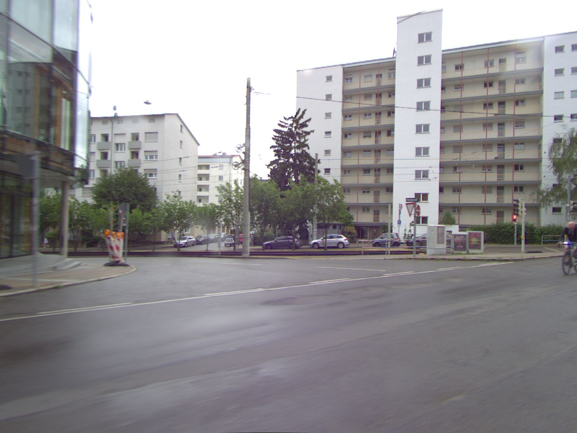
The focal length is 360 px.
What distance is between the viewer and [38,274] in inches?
354

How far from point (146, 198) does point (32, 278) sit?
140 ft

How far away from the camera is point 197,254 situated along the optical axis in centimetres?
2488

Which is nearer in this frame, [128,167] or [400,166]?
[400,166]

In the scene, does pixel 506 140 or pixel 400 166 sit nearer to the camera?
pixel 400 166

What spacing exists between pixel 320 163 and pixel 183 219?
26.4m

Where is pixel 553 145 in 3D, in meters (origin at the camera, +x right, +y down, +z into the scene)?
(30.56, -7.85, 43.07)

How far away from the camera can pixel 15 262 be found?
11.4m

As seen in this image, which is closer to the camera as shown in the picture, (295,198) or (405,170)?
(295,198)

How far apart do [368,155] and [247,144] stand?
113ft

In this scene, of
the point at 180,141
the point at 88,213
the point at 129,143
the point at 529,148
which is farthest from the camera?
the point at 180,141

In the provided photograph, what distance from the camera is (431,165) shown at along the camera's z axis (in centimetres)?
4491

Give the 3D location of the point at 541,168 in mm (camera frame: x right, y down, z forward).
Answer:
(31819, -5774, 46721)

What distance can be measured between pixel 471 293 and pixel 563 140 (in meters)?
50.2

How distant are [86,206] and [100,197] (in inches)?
245

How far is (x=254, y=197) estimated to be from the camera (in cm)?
3387

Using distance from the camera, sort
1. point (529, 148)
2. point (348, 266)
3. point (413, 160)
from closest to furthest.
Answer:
1. point (348, 266)
2. point (413, 160)
3. point (529, 148)

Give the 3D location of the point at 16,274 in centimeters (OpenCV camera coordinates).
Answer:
(-719, 146, 896)

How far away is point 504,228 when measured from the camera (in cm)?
3886

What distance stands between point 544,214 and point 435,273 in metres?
45.8

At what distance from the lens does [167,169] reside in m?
55.4

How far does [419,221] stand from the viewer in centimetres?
4524

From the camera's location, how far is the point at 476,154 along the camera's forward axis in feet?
165
